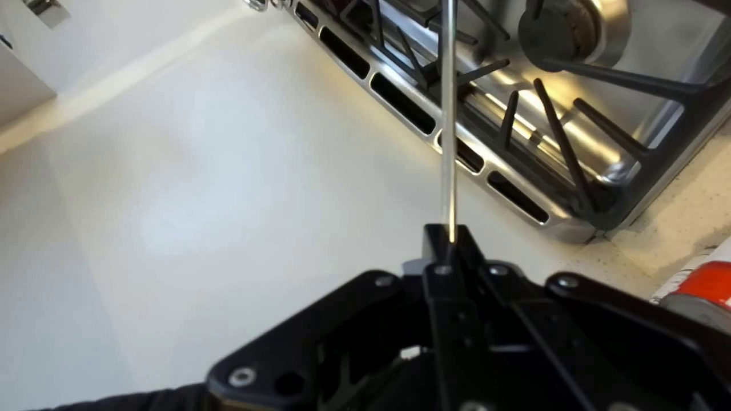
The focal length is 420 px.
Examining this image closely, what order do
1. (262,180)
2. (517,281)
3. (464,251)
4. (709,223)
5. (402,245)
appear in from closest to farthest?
(517,281), (464,251), (709,223), (402,245), (262,180)

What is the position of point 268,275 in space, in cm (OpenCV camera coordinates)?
(-13.9, 9.6, 58.3)

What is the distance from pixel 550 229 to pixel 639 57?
204 mm

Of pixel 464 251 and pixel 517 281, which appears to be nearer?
pixel 517 281

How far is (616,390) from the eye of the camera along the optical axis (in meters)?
0.07

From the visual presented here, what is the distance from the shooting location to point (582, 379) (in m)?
0.08

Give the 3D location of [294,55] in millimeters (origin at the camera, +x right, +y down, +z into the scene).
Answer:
(-140, -287, 791)

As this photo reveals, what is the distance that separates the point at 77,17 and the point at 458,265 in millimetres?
1100

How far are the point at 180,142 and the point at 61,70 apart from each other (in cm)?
34.6

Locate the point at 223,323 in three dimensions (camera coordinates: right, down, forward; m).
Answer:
(-0.193, 0.155, 0.556)

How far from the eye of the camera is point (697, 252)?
0.40 metres

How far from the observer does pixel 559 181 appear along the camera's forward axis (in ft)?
1.59

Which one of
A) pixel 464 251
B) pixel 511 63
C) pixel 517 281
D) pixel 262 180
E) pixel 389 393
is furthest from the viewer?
pixel 262 180

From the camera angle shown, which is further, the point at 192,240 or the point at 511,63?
the point at 192,240

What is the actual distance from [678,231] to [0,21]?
129.9cm

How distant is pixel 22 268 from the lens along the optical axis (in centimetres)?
62.7

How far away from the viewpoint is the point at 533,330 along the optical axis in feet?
0.31

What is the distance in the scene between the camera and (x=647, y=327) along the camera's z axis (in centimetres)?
10.2

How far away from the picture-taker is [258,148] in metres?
0.69

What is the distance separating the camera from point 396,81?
0.62m

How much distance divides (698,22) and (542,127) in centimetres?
18.1

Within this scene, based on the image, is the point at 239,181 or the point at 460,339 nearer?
the point at 460,339

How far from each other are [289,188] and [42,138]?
1.570 feet
